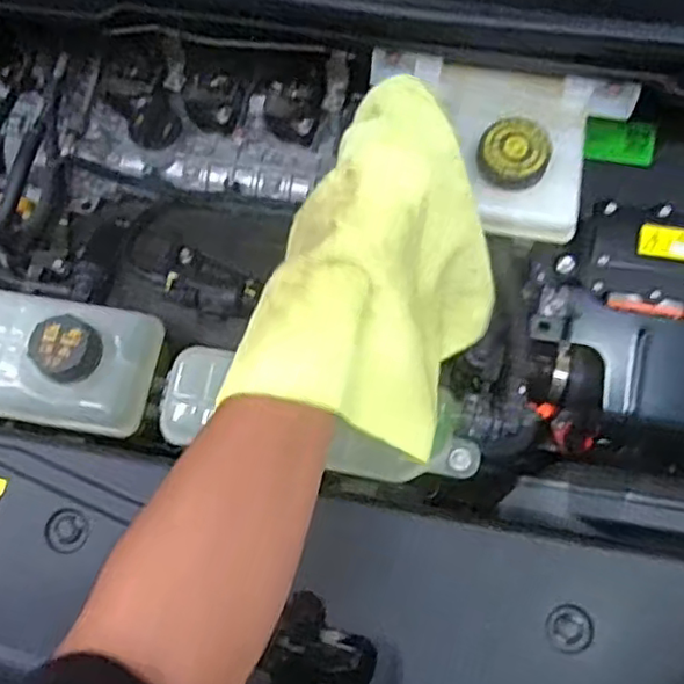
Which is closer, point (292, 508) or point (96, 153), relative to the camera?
point (292, 508)

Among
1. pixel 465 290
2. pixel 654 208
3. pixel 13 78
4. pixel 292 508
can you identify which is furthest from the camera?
pixel 13 78

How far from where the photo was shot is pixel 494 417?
21.70 inches

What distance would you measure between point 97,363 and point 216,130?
30.7 centimetres

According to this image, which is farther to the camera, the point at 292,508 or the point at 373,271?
the point at 373,271

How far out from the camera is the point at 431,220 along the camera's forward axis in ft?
1.434

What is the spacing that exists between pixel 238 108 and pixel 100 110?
14.6 cm

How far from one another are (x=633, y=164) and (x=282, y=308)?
425 millimetres

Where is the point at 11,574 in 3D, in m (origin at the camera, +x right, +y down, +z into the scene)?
(-0.238, 0.167, 0.513)

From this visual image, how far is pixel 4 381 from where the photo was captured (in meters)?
0.586

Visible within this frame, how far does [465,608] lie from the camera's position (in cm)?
51.1

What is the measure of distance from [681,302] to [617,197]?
0.110m

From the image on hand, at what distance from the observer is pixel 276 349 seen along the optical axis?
386 millimetres

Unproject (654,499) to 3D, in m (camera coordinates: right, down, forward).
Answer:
(0.244, 0.123, 0.557)

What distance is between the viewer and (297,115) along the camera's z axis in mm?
737

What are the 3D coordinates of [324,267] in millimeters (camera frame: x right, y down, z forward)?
(-10, -43, 407)

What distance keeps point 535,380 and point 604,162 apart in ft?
0.700

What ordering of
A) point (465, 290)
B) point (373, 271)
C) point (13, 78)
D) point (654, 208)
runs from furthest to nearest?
point (13, 78) > point (654, 208) > point (465, 290) > point (373, 271)

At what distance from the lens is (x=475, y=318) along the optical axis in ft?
1.732

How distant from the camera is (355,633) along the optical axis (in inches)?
19.75

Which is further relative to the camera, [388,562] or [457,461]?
[457,461]

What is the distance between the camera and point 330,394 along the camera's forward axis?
1.329ft

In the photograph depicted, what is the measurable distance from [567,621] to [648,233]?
345 mm
